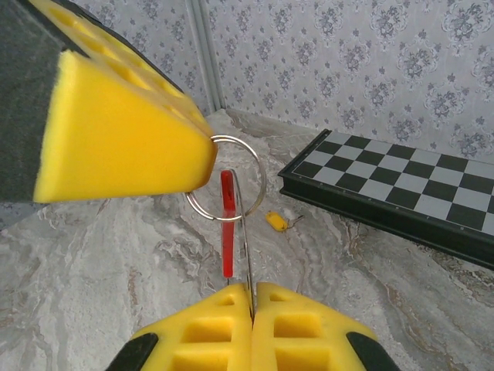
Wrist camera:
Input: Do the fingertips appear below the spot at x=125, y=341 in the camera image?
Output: no
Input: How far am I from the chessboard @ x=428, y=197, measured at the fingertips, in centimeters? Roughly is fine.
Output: 43 centimeters
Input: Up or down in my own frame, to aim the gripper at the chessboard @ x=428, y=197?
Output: down
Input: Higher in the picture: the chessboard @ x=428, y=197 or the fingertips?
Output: the chessboard @ x=428, y=197
